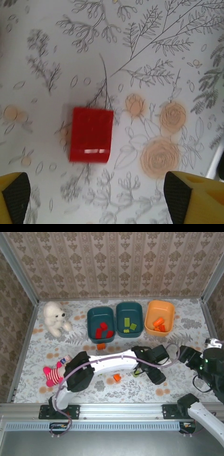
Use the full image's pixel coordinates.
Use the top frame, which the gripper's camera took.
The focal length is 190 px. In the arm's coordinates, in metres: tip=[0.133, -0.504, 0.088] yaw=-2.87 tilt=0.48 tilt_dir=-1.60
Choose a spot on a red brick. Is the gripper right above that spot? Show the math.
Red brick: pixel (91, 136)
Where the gripper would land: (86, 156)
Error right in the picture ≈ 0.005 m
Error up in the picture ≈ 0.016 m
Picture right, in the arm's axes = (cos(yaw), sin(yaw)) = (cos(-2.87), sin(-2.87)) = (-0.963, -0.268)
Picture up, in the arm's axes = (-sin(yaw), cos(yaw)) = (0.268, -0.963)
Move = error right × picture right + error up × picture up = 0.005 × (-0.963, -0.268) + 0.016 × (0.268, -0.963) = (-0.001, -0.017) m
New position = tip + move = (0.133, -0.504) + (-0.001, -0.017) = (0.132, -0.521) m
Distance to move = √((-0.001)² + (-0.017)²) = 0.017 m
Lined up (within 0.02 m)? 0.017 < 0.02, so yes
